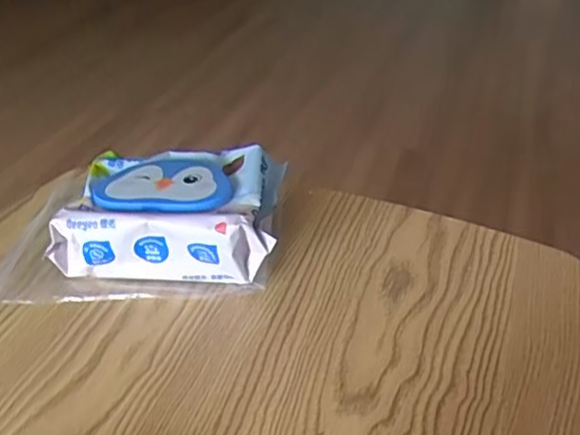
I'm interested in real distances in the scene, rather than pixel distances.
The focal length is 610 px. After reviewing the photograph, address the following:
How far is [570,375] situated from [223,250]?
0.254m

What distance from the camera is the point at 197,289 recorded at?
1.550 ft

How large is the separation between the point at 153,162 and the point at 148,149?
1655 millimetres

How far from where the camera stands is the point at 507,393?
393mm

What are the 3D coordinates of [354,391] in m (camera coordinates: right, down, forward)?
(0.043, 0.114, 0.397)

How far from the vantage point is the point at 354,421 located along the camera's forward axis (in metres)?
0.380

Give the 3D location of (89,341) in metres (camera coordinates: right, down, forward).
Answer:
(-0.146, 0.090, 0.440)

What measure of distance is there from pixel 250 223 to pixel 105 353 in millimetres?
138

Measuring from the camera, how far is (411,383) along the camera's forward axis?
402 mm

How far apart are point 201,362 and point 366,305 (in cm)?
13.1

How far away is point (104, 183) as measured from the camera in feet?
1.611

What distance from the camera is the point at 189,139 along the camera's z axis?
210.1cm

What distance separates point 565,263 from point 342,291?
0.603 ft

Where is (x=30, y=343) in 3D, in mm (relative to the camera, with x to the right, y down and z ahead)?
(-188, 92, 439)

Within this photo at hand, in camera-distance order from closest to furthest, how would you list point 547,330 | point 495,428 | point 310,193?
point 495,428, point 547,330, point 310,193

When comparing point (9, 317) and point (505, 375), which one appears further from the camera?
point (9, 317)

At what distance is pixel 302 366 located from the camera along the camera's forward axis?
0.415m

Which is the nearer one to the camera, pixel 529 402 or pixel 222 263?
pixel 529 402

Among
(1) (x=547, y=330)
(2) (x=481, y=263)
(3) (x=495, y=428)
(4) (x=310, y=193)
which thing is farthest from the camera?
(4) (x=310, y=193)

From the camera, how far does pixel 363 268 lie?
49.3 centimetres

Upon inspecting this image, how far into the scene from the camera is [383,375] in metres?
0.407

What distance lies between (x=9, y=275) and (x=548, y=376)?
16.21 inches

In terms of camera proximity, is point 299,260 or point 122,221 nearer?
point 122,221
